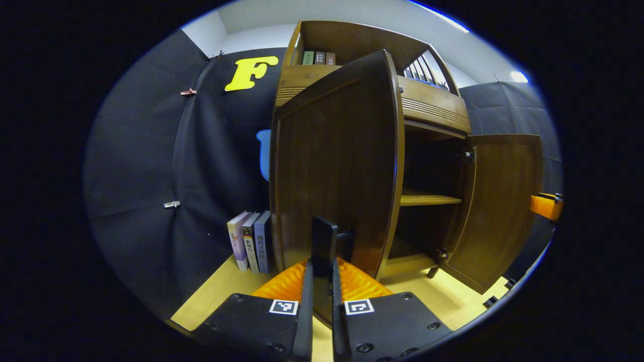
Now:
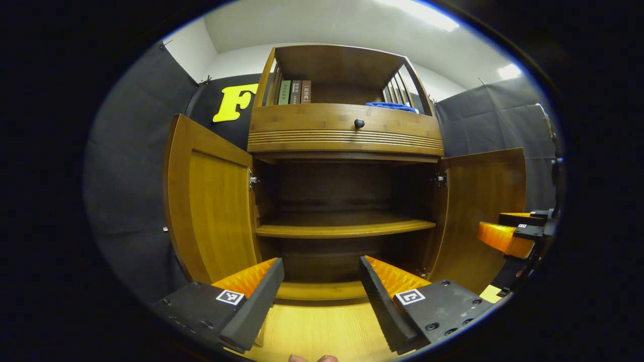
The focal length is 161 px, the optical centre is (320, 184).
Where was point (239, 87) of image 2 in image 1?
[254, 59]
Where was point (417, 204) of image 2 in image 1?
[440, 181]
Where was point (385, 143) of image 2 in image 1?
[420, 111]
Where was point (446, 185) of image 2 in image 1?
[473, 161]
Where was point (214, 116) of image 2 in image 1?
[226, 86]
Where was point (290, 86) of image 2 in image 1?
[314, 56]
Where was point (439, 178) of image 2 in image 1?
[467, 154]
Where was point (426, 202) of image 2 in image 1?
[451, 179]
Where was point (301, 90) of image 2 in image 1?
[325, 61]
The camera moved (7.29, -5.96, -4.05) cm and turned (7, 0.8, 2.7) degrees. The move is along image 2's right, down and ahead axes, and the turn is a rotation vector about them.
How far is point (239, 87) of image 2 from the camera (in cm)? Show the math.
Match in image 1: (254, 59)
Lens distortion: too large to triangulate
Depth ≈ 77.2 cm
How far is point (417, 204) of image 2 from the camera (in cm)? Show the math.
Match in image 1: (440, 181)
Lens distortion: too large to triangulate
Depth ≈ 51.8 cm
